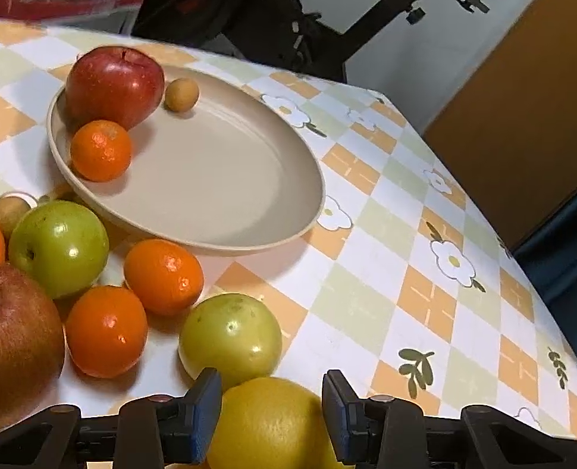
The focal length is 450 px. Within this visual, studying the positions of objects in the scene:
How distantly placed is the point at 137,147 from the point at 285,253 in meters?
0.124

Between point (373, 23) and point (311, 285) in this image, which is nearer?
point (311, 285)

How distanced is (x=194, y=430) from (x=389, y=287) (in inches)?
9.77

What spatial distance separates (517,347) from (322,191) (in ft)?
0.778

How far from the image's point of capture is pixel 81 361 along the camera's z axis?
0.162 meters

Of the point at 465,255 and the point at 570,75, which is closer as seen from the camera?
the point at 465,255

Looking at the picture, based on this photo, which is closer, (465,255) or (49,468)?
(49,468)

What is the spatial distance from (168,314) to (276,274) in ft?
0.299

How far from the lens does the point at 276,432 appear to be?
0.461ft

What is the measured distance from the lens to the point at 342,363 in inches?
10.03

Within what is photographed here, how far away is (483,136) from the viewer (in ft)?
2.671

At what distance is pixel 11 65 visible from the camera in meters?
0.286

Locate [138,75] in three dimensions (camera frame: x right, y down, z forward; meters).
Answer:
(-0.090, -0.099, 0.248)

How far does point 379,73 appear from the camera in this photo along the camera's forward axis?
1.387 meters

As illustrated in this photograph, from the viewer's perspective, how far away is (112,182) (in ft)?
0.832

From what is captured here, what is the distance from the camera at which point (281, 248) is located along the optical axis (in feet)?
0.967

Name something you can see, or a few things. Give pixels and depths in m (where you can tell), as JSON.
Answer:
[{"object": "small brown fruit", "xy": [182, 95], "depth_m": 0.326}, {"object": "beige plate", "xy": [219, 205], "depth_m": 0.289}, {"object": "mandarin", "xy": [100, 150], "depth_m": 0.230}, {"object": "yellow lemon", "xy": [272, 437], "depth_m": 0.140}, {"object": "exercise bike", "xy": [309, 9]}]

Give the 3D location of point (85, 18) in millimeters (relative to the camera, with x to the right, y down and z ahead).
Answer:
(-535, -597, 1002)
